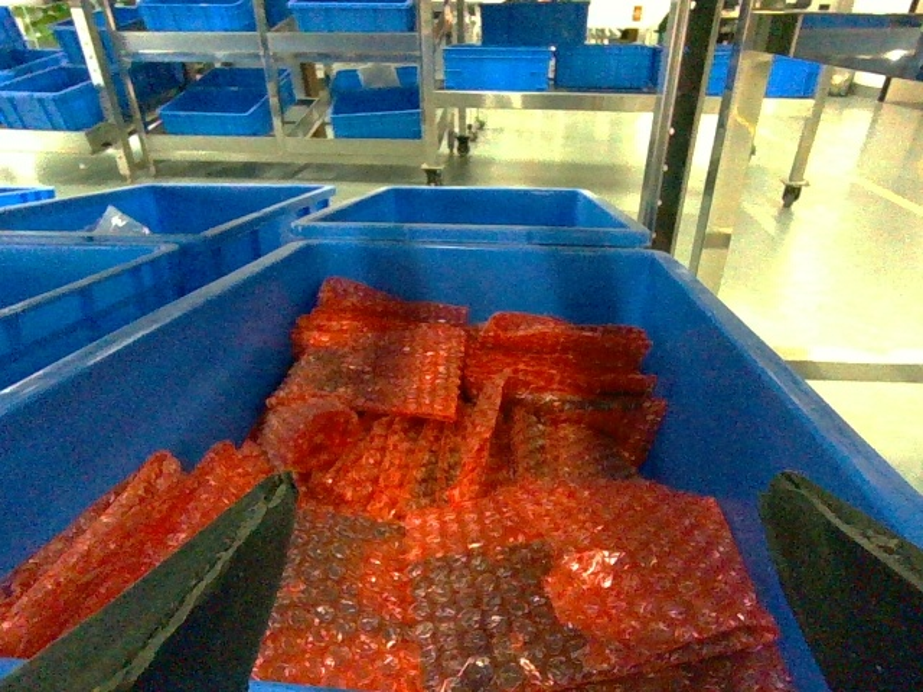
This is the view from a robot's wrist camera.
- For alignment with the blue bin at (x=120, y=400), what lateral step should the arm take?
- 189 millimetres left
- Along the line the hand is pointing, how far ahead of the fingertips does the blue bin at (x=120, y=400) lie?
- 164 millimetres
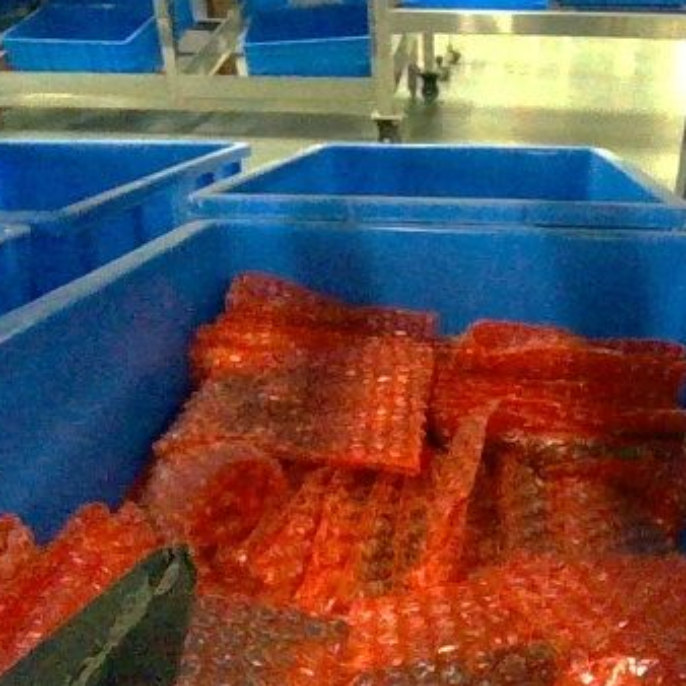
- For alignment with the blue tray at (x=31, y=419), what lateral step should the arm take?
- 184 millimetres left
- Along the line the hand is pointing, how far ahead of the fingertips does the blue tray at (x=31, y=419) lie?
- 211 millimetres
